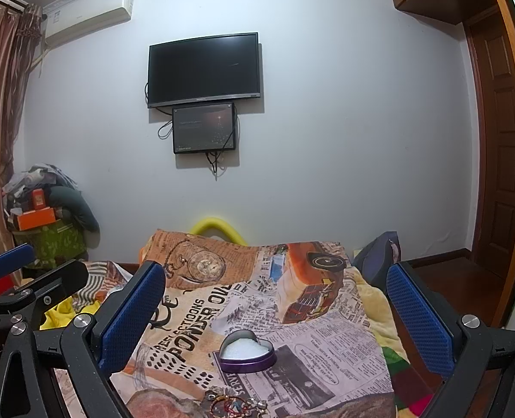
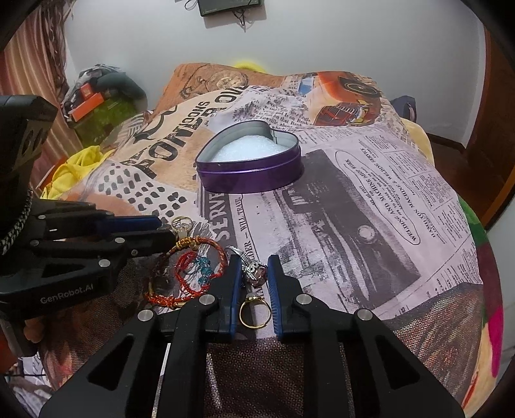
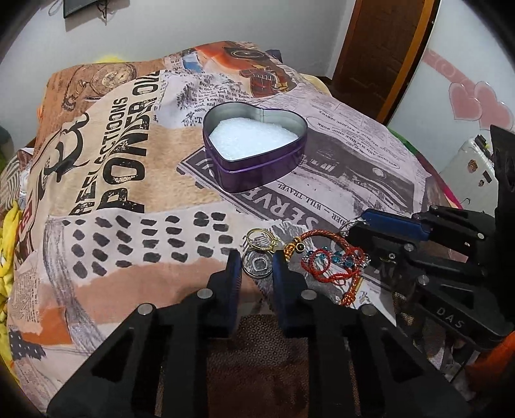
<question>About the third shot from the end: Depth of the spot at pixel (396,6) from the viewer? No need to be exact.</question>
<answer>4 feet, roughly.</answer>
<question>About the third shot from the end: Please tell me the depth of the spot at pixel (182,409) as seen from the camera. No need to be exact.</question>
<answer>It's about 1 foot away.</answer>
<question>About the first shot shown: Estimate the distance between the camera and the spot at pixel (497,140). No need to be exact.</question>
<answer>The camera is 4 feet from the spot at pixel (497,140).</answer>
